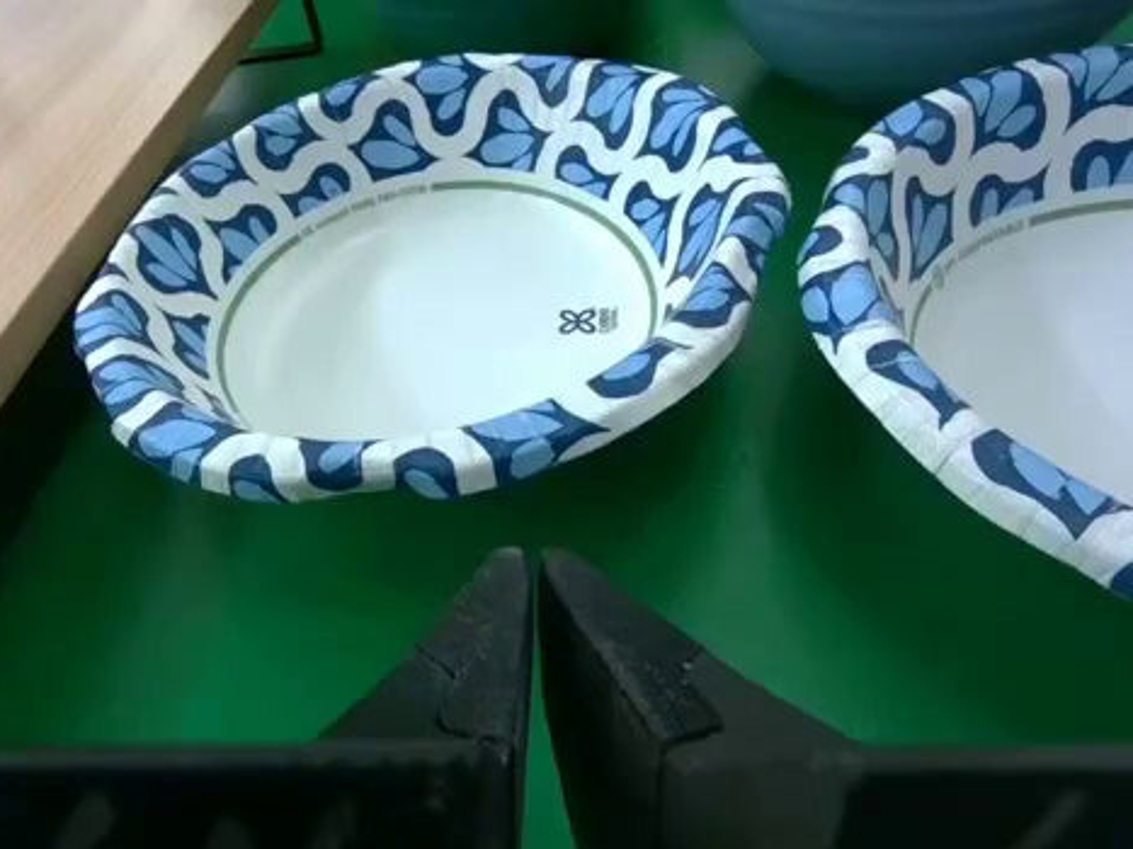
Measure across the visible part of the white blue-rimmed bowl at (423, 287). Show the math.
True span ≈ 16.2 cm
Edge pixels: (107, 407), (761, 153)
Apparent span = sqrt((761 - 107)^2 + (407 - 153)^2) = 702 px
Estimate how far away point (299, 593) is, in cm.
17.9
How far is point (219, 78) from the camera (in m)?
0.295
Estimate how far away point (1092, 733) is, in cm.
13.5
